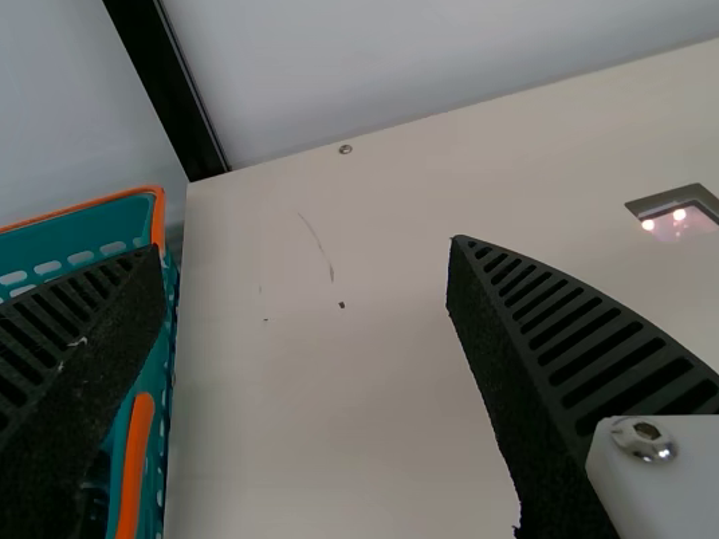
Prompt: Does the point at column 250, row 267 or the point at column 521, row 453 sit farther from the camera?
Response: the point at column 250, row 267

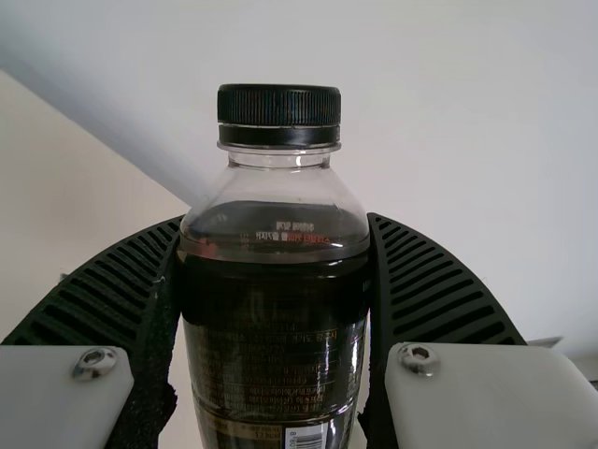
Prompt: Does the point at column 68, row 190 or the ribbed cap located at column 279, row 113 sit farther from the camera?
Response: the point at column 68, row 190

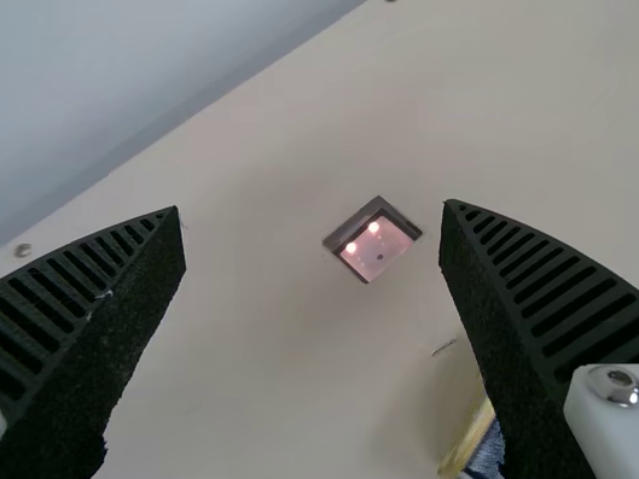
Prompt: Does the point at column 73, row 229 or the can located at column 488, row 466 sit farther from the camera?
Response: the point at column 73, row 229

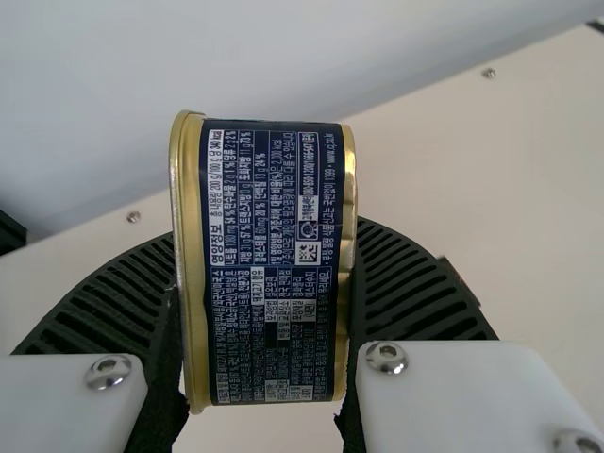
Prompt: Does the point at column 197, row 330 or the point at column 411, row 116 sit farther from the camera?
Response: the point at column 411, row 116

